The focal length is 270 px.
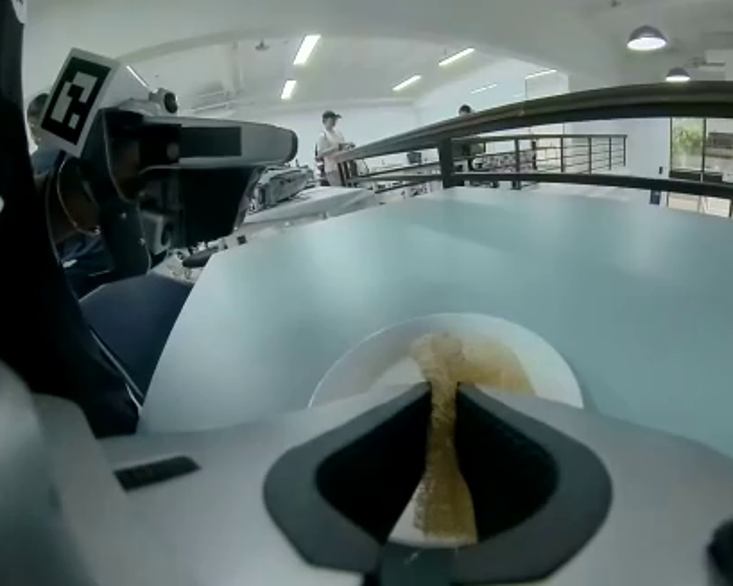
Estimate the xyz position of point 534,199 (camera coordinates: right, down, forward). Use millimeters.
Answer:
(405, -224, 542)

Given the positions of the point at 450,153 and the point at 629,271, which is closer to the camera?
the point at 629,271

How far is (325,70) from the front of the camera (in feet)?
15.689

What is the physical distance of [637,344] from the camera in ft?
0.433

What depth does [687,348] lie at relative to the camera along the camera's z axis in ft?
0.350

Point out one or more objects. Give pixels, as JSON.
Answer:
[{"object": "tan scrubber", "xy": [441, 484]}]

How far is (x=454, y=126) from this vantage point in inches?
35.23

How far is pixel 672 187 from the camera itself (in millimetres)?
332

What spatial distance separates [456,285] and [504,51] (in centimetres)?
411.3

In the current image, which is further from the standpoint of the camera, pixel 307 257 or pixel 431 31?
pixel 431 31

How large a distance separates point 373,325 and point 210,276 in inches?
16.32

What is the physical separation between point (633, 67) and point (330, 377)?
7.561 metres

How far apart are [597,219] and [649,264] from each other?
194mm

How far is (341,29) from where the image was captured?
1841 millimetres

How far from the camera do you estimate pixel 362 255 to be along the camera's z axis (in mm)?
447

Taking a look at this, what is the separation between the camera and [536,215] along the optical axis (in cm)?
43.1

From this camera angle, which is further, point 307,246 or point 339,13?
point 339,13

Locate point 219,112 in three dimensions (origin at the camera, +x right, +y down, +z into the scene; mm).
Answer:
(-3552, -3829, 5218)
